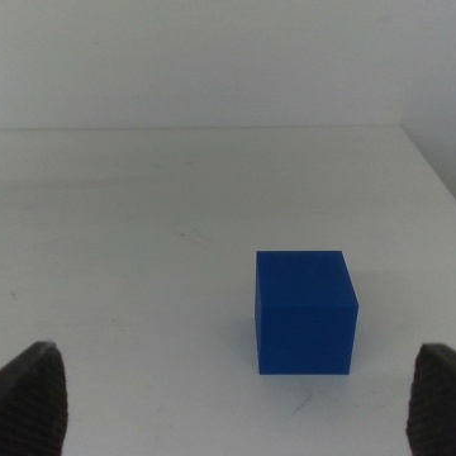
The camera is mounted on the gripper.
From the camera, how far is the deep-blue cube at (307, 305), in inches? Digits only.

11.6

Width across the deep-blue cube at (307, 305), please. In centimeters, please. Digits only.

5.2

